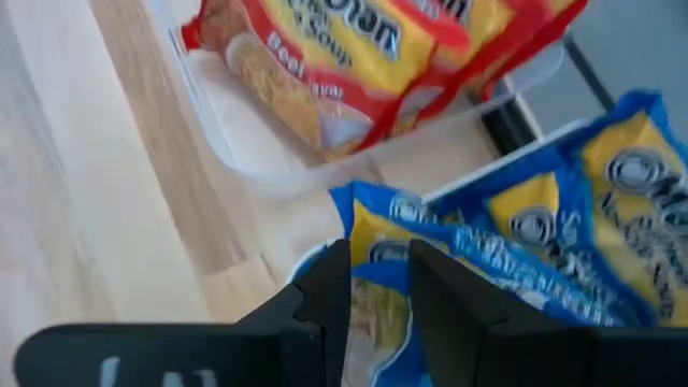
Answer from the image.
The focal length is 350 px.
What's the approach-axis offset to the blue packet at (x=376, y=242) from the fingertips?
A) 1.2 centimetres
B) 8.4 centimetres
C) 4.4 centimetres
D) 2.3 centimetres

D) 2.3 centimetres

